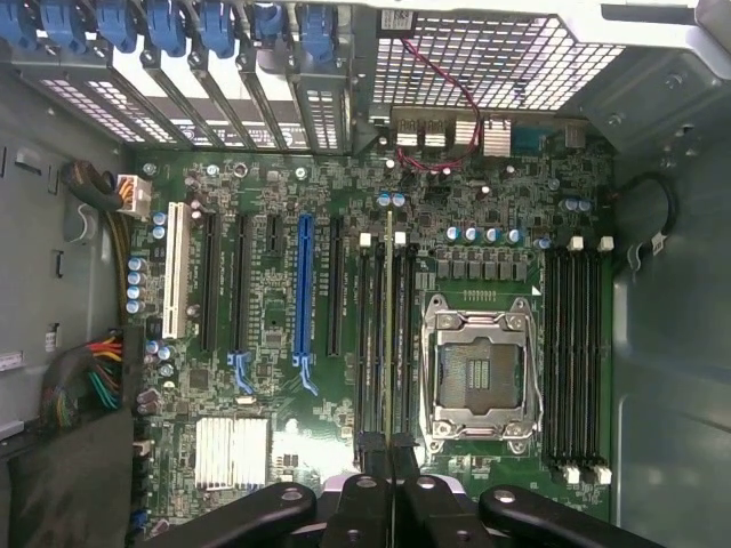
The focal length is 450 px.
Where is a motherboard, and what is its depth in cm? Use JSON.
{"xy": [346, 297], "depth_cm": 29.5}
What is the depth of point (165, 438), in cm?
28.9
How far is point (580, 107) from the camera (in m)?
0.26
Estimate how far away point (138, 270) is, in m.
0.29
